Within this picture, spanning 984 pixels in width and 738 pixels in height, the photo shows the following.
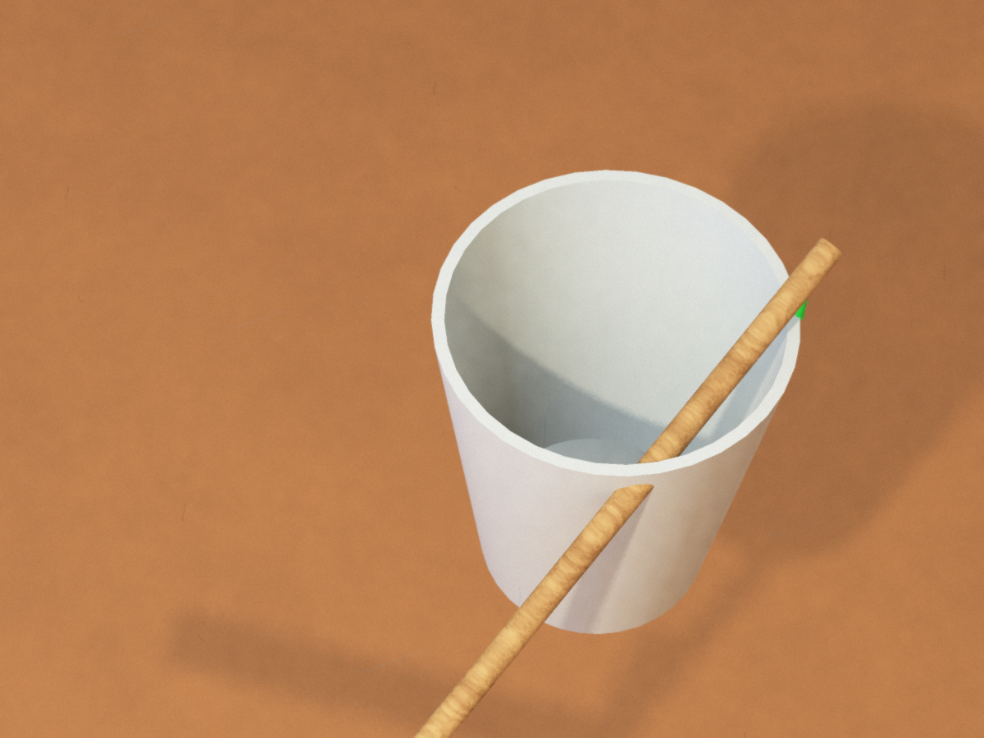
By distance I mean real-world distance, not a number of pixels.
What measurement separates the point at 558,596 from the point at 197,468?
1.648 feet

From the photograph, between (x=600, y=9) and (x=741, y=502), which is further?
(x=600, y=9)

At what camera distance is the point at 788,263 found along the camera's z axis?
44.13 inches

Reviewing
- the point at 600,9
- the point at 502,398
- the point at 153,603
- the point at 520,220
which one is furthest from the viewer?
the point at 600,9

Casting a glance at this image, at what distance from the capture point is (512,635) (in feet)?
1.88

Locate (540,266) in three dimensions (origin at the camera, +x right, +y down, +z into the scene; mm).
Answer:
(12, -26, 634)

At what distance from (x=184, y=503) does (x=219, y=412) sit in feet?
0.15

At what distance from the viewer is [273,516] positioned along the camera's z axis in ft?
3.43

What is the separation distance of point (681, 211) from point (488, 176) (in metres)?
0.53

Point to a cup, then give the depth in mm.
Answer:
(599,378), 674 mm

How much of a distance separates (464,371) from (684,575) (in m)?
0.08

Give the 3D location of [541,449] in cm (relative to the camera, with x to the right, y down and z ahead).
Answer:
(1.1, 1.8, 57.4)

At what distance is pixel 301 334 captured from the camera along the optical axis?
1095 mm

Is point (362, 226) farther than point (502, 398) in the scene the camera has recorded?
Yes

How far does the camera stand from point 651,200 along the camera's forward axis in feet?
2.03

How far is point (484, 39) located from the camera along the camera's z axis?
1188 millimetres

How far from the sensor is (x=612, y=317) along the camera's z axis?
2.149 ft

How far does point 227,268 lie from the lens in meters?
1.11
